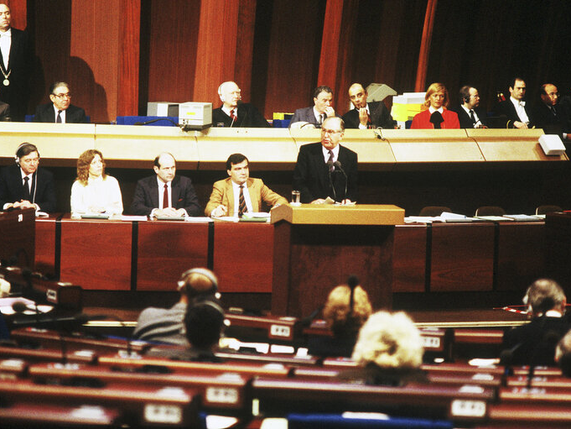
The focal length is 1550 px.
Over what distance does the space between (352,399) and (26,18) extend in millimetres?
11907

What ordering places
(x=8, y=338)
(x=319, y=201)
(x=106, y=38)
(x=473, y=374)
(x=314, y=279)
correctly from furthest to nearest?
(x=106, y=38) > (x=319, y=201) > (x=314, y=279) > (x=8, y=338) > (x=473, y=374)

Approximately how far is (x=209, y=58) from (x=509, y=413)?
530 inches

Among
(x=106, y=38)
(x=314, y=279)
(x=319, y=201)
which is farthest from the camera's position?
(x=106, y=38)

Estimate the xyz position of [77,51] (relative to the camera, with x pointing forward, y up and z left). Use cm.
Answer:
(1629, 170, 218)

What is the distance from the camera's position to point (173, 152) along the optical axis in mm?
11767

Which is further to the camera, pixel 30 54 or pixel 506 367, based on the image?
pixel 30 54

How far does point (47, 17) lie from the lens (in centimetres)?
1619

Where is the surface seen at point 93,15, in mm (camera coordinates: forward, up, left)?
(16144, 2063, 1993)

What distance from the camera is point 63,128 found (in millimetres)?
11831

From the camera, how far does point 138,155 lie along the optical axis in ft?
38.2

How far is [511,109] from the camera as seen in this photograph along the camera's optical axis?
16433 mm

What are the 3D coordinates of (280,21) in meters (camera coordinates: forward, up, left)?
(18.61, 2.31, 0.06)

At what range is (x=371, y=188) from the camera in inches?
513

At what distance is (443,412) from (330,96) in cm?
974

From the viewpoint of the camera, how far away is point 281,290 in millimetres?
7586

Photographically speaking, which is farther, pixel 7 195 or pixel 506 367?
pixel 7 195

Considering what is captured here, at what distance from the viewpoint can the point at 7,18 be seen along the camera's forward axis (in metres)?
13.7

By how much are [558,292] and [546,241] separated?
4314 mm

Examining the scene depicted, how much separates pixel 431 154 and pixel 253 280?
3.26 meters

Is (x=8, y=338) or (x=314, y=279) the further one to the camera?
(x=314, y=279)

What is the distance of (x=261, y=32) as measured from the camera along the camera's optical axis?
1848 cm

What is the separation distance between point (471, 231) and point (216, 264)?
70.6 inches
